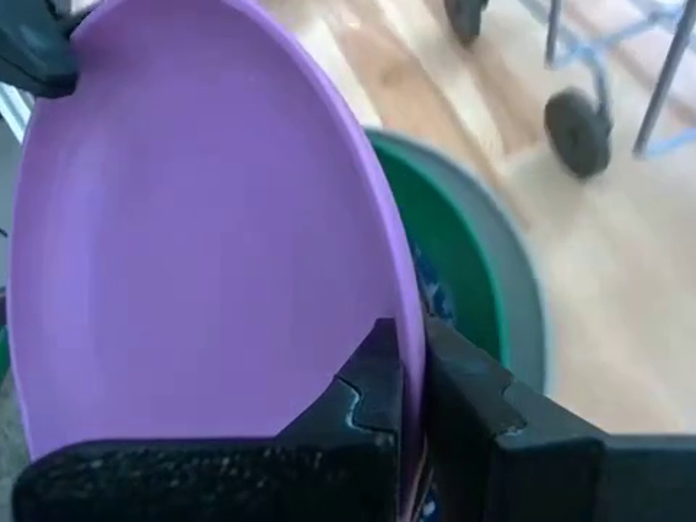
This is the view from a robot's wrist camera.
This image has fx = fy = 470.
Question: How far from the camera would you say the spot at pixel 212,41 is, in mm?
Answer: 134 millimeters

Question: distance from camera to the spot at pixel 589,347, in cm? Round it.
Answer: 20 centimeters

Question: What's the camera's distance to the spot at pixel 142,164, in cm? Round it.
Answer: 17 centimeters

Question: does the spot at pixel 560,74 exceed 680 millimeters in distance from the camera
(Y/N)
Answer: N

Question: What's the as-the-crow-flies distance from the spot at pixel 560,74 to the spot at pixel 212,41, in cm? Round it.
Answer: 22 centimeters

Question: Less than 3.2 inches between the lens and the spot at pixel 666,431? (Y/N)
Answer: N

